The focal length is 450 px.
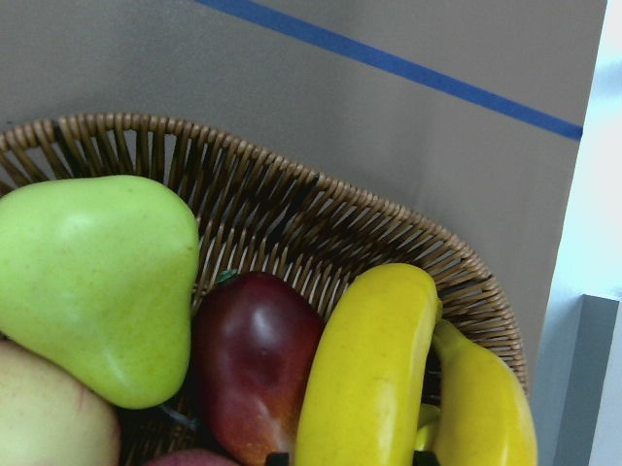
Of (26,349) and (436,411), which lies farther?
(436,411)

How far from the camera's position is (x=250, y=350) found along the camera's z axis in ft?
0.570

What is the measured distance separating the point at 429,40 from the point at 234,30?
0.113 meters

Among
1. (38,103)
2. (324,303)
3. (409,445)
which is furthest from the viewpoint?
(324,303)

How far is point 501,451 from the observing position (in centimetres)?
16.7

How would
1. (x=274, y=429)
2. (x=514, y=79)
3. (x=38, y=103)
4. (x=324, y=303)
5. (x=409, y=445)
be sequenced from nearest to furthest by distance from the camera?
(x=409, y=445)
(x=274, y=429)
(x=38, y=103)
(x=324, y=303)
(x=514, y=79)

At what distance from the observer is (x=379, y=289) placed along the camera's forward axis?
18.2 cm

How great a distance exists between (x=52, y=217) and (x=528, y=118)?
271mm

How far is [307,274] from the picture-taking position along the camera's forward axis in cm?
23.4

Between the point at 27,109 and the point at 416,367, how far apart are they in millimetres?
197

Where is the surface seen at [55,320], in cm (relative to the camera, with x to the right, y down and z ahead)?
(-8.1, 2.9, 14.3)

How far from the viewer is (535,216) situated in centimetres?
29.2

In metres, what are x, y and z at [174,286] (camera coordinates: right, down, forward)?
(-0.049, 0.020, 0.161)

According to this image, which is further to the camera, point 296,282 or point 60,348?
point 296,282

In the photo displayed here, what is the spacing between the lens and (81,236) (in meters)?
0.143

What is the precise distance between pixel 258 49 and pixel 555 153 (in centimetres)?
20.3

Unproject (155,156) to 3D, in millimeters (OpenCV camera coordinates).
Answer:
(-65, -31, 186)

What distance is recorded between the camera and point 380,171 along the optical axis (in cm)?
25.5

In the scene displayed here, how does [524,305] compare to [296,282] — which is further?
[524,305]

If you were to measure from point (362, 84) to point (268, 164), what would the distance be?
3.63 inches

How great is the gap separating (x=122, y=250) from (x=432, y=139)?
0.188 meters

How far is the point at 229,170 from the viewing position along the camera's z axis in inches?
7.62

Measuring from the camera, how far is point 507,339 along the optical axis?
0.780 feet
